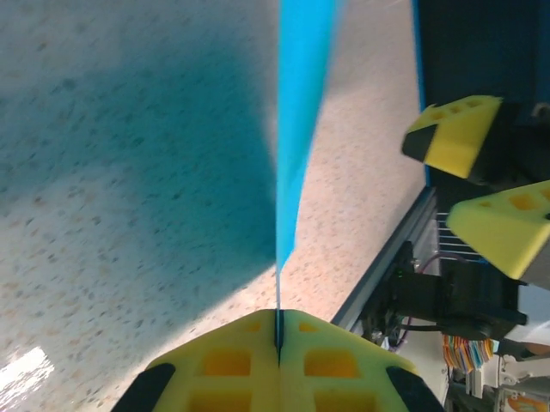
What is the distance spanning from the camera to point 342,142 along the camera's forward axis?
0.358 m

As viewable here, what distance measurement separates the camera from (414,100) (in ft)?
1.884

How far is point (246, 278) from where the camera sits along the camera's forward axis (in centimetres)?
24.0

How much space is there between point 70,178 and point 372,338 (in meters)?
0.388

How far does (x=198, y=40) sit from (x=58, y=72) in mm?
87

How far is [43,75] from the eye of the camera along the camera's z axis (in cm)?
13.7

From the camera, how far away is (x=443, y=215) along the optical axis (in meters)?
0.720

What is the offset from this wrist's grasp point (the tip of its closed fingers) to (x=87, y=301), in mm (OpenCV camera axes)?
(-88, 10, 60)

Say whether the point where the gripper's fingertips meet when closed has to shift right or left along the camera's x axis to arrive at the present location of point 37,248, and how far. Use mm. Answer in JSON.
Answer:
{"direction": "left", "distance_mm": 99}

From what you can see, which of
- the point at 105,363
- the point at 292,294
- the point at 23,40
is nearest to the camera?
the point at 23,40

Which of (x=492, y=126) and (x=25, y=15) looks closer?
(x=25, y=15)

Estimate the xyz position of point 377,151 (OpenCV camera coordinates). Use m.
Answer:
(0.135, -0.071, 0.440)

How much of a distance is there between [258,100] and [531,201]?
17.7 cm

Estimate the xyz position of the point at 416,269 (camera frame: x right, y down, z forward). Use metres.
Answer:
(0.255, 0.115, 0.602)

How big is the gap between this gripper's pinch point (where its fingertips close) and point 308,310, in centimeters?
22.7

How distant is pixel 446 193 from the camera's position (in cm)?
70.2

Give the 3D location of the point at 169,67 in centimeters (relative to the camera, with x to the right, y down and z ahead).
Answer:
(-5.8, -7.7, 18.5)

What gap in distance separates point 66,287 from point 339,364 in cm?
12.9

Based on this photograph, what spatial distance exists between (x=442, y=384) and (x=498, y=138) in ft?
2.784

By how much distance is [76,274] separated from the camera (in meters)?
0.149

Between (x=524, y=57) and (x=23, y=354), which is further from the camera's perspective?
(x=524, y=57)

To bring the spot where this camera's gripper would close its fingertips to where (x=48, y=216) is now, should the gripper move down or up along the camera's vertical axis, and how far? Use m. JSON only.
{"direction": "up", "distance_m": 0.030}

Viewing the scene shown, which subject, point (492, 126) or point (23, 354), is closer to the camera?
point (23, 354)

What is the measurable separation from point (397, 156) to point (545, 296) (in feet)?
0.823

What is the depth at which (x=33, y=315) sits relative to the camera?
0.136 m

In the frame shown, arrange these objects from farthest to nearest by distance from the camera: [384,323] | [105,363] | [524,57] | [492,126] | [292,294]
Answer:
[524,57] → [384,323] → [292,294] → [492,126] → [105,363]

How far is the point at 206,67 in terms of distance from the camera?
0.206 metres
